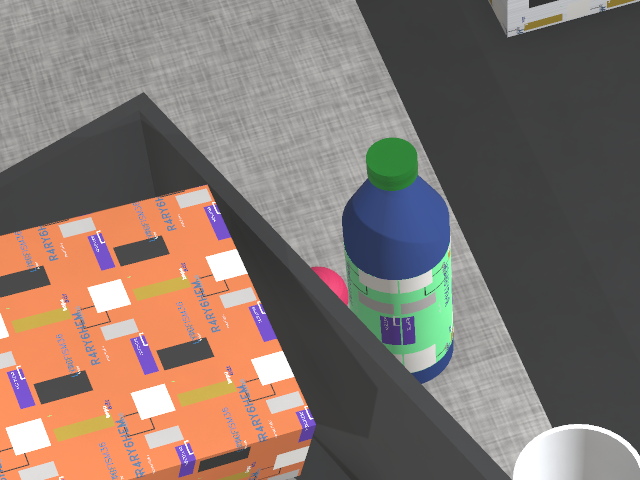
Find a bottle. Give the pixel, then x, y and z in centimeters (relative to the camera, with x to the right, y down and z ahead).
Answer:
[401, 260], at (4.8, 1.2, 131.6)

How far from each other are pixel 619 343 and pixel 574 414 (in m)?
0.107

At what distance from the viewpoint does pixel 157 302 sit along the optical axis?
1.226 meters

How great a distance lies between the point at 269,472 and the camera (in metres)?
1.228

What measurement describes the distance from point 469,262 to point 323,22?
248 millimetres

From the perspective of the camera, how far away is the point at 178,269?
1240 mm

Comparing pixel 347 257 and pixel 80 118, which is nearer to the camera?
pixel 347 257

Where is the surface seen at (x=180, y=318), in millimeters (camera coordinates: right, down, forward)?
(-77, 43, 1223)

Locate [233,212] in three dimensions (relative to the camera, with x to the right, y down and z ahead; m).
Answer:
(-0.050, -0.016, 1.298)

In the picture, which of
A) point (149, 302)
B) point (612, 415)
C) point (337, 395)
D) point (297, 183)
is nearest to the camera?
point (149, 302)

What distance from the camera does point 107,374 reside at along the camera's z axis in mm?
1196

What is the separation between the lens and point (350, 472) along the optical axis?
1366 mm

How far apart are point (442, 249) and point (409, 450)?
0.141 metres

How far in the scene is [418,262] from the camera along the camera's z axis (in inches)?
52.02

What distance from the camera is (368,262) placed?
4.347 ft

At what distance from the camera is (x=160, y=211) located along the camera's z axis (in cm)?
126.0

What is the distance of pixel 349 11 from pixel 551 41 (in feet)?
3.693

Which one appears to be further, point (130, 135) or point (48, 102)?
point (48, 102)
